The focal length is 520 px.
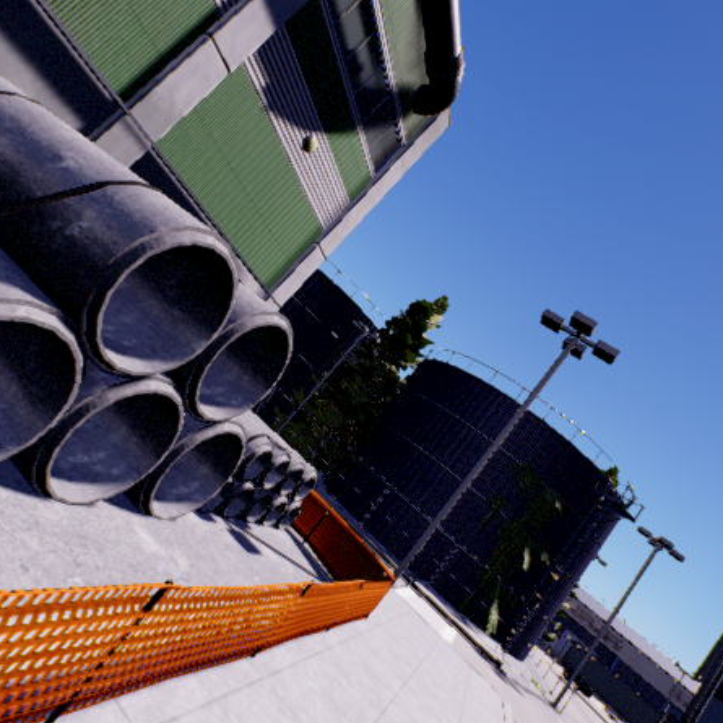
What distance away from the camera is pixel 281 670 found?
695 centimetres

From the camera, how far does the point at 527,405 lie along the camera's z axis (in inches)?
599

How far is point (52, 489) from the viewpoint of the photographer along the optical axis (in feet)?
21.1

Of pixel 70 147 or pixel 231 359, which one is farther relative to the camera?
pixel 231 359

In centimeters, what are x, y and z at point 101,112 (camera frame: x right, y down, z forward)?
(-531, -512, 1051)

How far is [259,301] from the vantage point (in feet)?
26.3

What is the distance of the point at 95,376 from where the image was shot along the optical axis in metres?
6.36

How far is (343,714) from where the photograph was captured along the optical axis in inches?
284

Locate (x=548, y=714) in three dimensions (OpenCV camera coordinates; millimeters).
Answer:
(8454, 15804, 24081)

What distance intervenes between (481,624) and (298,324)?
78.9ft

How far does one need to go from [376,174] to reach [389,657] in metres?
15.1

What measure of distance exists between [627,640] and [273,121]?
3361 inches

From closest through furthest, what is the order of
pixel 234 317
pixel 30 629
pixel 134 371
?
1. pixel 30 629
2. pixel 134 371
3. pixel 234 317

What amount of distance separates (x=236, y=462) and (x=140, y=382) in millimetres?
3397

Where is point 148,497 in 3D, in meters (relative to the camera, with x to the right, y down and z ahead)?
(-3.24, 2.06, 8.11)

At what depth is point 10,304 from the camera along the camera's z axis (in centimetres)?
479

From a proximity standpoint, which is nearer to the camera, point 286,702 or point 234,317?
point 286,702

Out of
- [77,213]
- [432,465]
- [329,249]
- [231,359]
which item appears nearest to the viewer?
[77,213]

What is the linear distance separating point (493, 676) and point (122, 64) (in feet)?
78.6

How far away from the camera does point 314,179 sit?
16.5 m

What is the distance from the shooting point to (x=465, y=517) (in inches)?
1251

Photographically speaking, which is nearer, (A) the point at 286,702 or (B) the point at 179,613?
(B) the point at 179,613

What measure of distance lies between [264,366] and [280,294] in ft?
31.6
